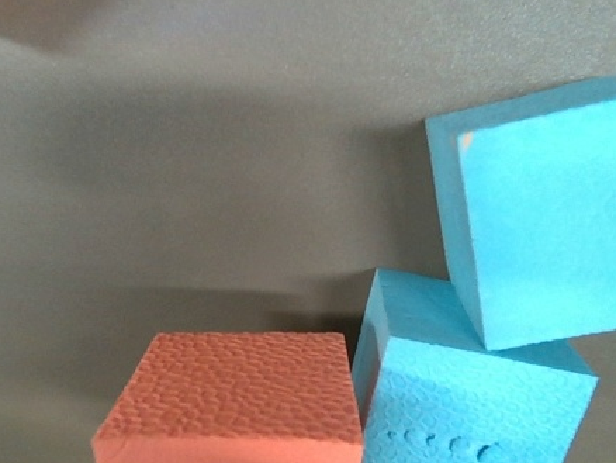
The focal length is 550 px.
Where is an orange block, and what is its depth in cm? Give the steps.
Location: (227, 422)
Edge pixels: (104, 422), (359, 422)
Apparent size = 359 - 104 = 255 px
Actual size ≈ 5.8 cm
Depth = focal length · actual size / apparent size = 550 · 5.8 / 255 = 12.5 cm
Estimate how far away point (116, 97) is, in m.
0.198
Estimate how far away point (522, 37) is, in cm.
17.6
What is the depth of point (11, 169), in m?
0.212
